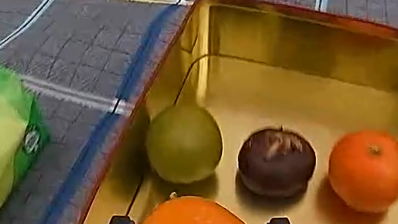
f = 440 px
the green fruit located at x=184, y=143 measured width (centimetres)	4
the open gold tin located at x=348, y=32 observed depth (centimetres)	24
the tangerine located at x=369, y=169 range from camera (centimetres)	19
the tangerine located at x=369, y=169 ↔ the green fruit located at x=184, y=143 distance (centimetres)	9
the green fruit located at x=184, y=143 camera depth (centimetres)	20
